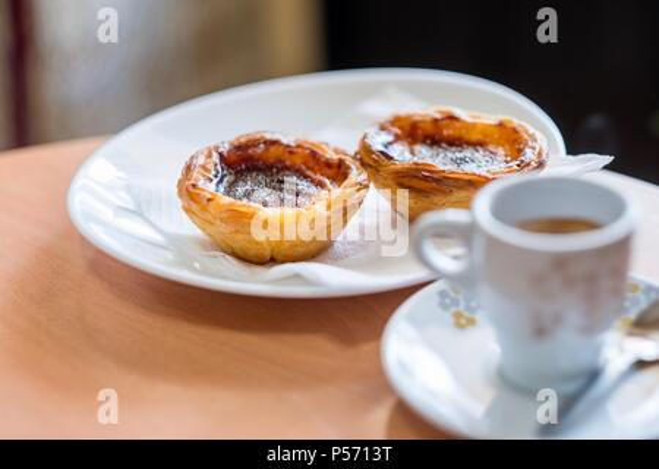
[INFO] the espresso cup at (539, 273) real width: 0.068 metres
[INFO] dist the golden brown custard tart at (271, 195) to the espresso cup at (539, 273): 0.166 metres
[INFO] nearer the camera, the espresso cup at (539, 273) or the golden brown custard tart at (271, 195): the espresso cup
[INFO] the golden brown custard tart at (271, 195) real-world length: 0.072 metres
